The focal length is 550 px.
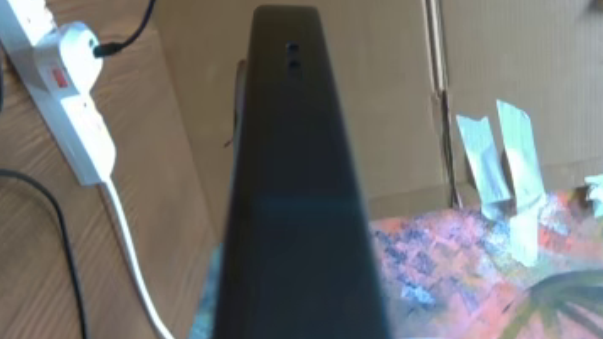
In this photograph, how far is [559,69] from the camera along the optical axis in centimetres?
91.6

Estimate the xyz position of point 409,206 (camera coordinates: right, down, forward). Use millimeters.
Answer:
(194, 68, 1009)

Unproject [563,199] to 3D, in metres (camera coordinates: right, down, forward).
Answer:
(0.470, 0.055, 1.008)

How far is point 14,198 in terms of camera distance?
0.412 m

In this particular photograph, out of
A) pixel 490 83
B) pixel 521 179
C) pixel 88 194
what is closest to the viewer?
pixel 88 194

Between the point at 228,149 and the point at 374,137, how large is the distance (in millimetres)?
253

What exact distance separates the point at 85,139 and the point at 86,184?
0.172 feet

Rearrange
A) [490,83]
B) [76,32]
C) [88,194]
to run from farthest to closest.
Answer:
[490,83] > [88,194] > [76,32]

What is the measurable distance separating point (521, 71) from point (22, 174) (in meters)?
0.780

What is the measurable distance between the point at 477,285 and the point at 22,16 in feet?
3.057

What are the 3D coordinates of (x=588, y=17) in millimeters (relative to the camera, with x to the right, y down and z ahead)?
(452, -240, 884)

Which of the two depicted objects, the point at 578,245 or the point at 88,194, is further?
the point at 578,245

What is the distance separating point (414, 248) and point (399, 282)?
0.079m

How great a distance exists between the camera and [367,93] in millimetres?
927

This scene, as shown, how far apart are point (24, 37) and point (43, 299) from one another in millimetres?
209

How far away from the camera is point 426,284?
1078mm

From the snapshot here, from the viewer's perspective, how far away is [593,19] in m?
0.885

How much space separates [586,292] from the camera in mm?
1087

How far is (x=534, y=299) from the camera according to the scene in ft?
3.585

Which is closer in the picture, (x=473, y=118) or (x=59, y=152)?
(x=59, y=152)

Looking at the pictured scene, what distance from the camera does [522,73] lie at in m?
0.918

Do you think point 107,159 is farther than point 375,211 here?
No

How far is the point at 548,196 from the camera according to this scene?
100.5 cm
